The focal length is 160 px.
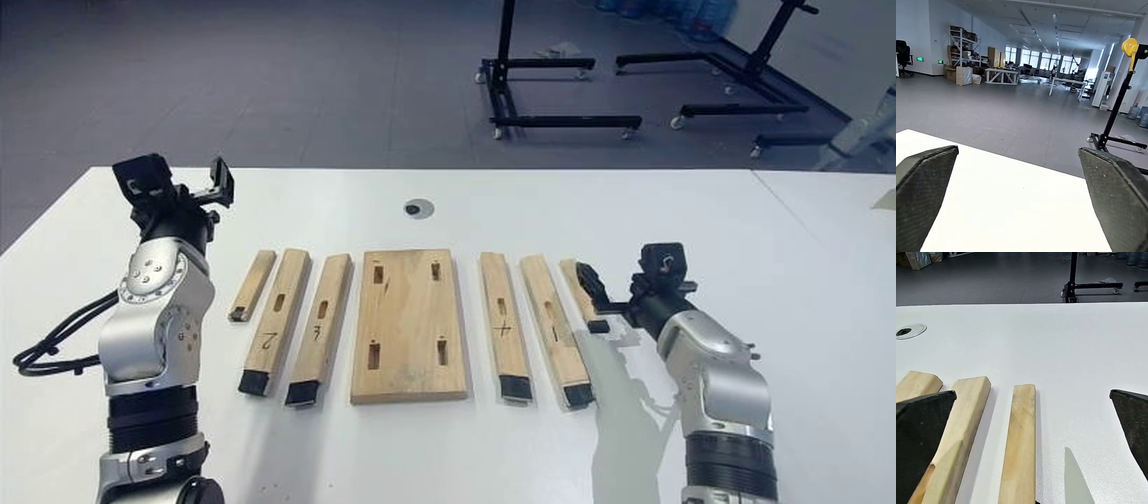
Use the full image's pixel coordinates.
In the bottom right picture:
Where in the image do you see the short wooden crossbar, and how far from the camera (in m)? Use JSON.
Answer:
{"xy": [1019, 446], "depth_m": 0.128}

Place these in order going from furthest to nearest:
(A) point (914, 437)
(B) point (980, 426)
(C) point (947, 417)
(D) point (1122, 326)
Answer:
1. (D) point (1122, 326)
2. (B) point (980, 426)
3. (C) point (947, 417)
4. (A) point (914, 437)

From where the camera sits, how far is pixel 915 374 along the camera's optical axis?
0.650 feet

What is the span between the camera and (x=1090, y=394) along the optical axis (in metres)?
0.181

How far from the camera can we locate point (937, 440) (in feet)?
0.260

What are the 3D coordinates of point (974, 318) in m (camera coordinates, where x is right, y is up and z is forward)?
(-0.102, 0.130, 0.359)

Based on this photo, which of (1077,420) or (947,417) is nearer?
(947,417)

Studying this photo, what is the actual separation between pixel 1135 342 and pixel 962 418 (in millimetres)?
267

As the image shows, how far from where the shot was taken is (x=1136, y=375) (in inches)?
7.66

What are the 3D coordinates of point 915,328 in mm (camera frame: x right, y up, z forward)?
(-219, 102, 348)

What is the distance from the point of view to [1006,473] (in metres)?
0.115

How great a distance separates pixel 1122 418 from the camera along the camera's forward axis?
83 millimetres

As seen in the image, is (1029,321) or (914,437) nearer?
(914,437)

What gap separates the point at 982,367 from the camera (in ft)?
0.775

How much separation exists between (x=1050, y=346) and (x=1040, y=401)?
112 mm

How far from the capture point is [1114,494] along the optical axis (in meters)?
0.112

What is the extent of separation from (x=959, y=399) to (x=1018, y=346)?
136mm

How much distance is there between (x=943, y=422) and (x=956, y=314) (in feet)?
1.171
